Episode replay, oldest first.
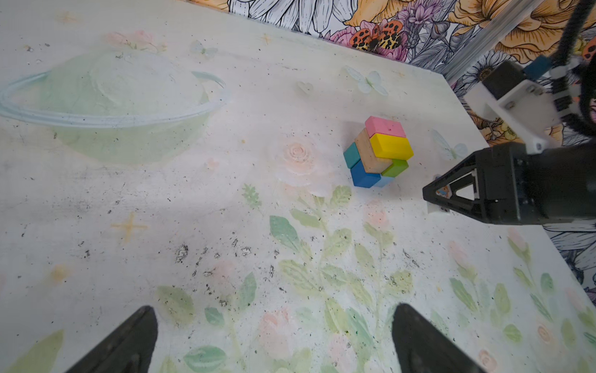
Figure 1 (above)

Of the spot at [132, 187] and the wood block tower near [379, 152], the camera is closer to the spot at [132, 187].
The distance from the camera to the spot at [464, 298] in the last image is 39 centimetres.
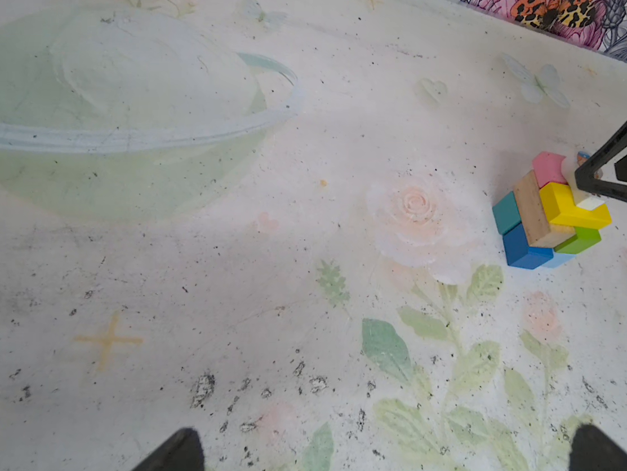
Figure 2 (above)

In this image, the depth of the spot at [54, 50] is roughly 33 centimetres.
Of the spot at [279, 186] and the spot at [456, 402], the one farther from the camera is the spot at [279, 186].
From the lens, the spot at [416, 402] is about 27 centimetres away.
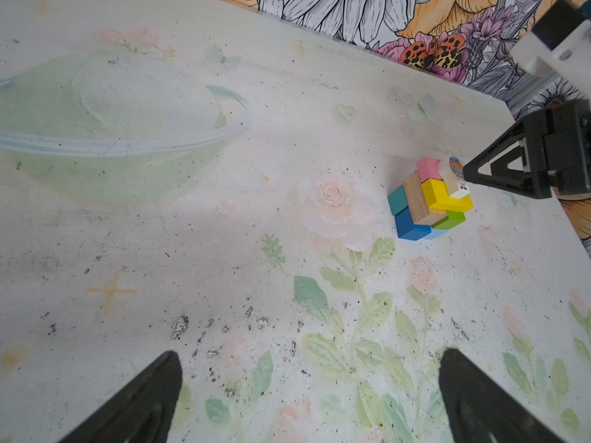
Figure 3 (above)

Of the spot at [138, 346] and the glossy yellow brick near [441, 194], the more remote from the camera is the glossy yellow brick near [441, 194].
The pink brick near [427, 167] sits 31 centimetres from the camera.
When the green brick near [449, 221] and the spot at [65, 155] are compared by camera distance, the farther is the green brick near [449, 221].
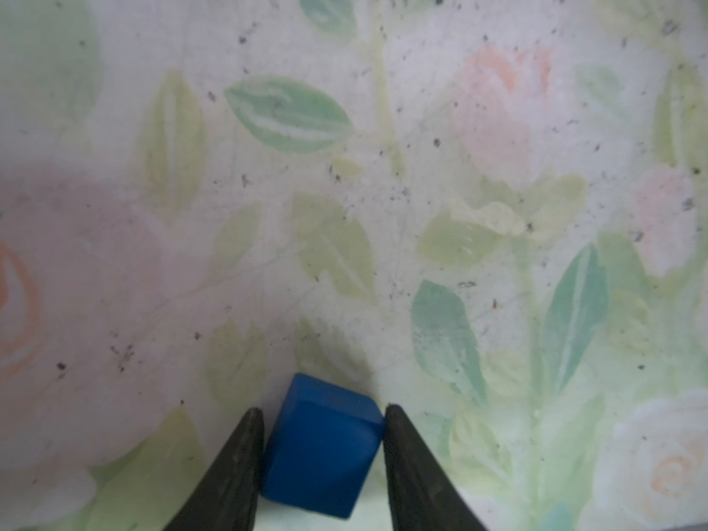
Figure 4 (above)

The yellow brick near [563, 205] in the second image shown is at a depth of 28 centimetres.
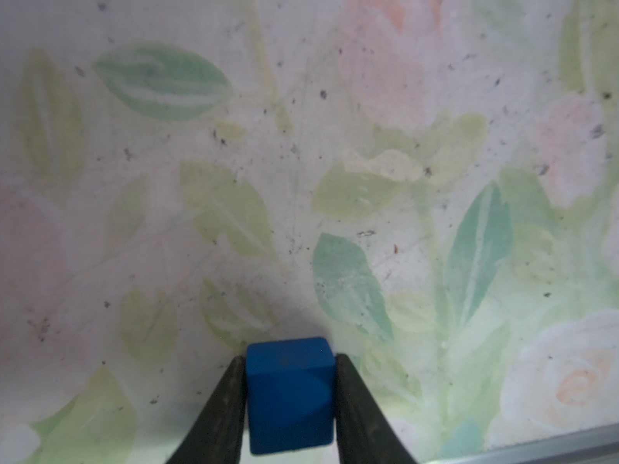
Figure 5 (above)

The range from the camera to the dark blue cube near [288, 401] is 9 centimetres.
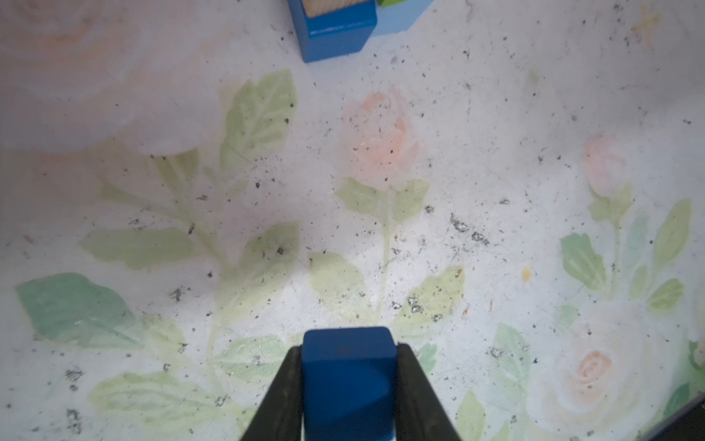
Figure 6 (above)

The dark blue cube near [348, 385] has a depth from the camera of 9 centimetres.
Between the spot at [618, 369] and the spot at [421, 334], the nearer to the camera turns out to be the spot at [421, 334].
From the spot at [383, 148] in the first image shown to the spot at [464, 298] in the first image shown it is 24 centimetres.
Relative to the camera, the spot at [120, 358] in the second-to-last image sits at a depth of 9 centimetres.
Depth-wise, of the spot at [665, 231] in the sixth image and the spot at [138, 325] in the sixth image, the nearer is the spot at [138, 325] in the sixth image.
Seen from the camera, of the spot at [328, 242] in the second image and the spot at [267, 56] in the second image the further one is the spot at [267, 56] in the second image.
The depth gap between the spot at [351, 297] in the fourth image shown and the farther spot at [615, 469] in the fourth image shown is 4 centimetres.
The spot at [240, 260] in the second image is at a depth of 29 centimetres.
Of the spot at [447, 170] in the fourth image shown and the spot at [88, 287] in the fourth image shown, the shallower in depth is the spot at [88, 287] in the fourth image shown.
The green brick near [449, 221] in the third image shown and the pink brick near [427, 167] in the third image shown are 7 centimetres apart.
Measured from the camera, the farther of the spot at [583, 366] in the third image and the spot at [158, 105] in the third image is the spot at [583, 366] in the third image.
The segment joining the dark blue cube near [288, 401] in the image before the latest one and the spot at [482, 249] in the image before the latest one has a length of 9 centimetres.
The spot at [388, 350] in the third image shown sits 28 centimetres from the camera.
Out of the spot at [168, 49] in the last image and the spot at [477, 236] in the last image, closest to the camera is the spot at [168, 49] in the last image.
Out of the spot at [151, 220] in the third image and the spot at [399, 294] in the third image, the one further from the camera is the spot at [399, 294] in the third image.
